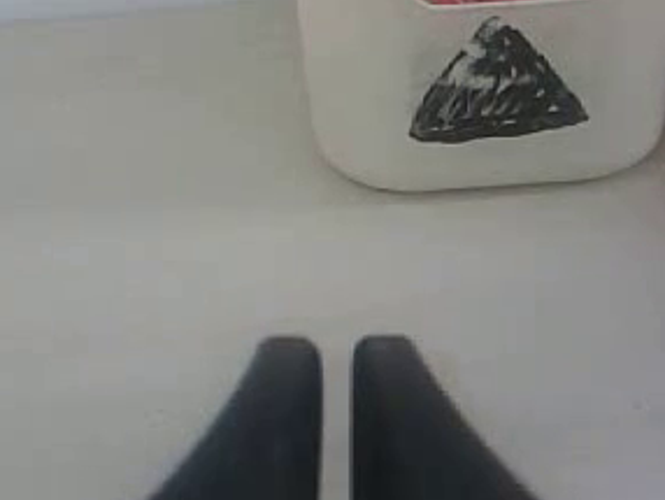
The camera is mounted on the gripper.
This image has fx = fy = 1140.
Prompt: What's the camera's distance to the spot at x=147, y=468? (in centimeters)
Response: 38.9

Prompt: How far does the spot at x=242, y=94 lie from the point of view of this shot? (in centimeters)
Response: 59.5

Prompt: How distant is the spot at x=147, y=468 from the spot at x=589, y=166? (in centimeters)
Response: 23.1

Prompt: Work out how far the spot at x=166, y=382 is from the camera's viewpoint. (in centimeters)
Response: 42.1

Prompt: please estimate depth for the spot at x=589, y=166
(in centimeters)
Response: 49.7

